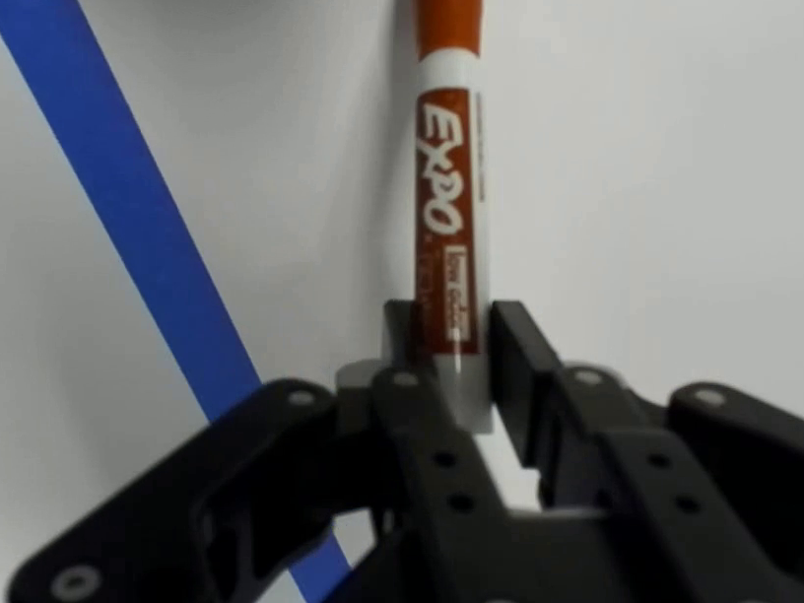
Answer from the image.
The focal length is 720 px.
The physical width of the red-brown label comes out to 0.014 m.
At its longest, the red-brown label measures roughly 0.066 m.
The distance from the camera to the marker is 0.173 m.
